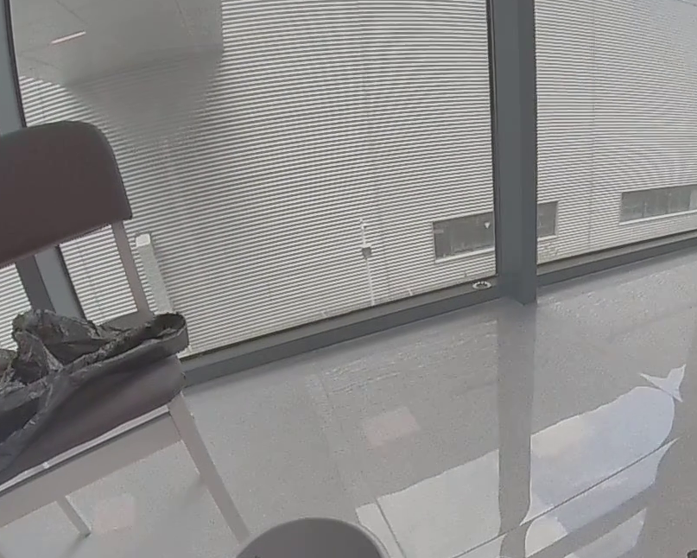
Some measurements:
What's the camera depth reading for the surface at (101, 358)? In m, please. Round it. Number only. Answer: 0.6
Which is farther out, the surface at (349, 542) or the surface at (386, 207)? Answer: surface at (386, 207)
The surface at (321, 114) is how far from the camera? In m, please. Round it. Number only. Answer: 1.4
